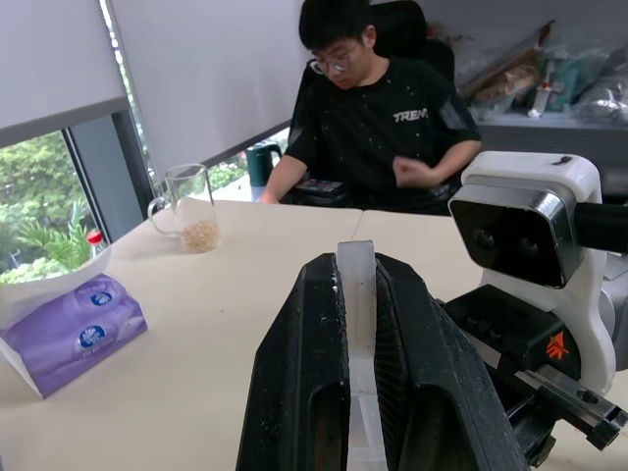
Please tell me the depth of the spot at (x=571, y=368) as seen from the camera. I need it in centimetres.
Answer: 14.9
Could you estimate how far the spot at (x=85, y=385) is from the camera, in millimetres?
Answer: 380
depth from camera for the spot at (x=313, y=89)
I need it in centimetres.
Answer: 110.5
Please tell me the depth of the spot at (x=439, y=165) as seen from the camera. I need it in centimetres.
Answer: 101.1
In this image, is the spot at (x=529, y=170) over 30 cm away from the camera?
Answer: no
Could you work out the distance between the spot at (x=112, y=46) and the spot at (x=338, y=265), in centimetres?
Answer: 94.5
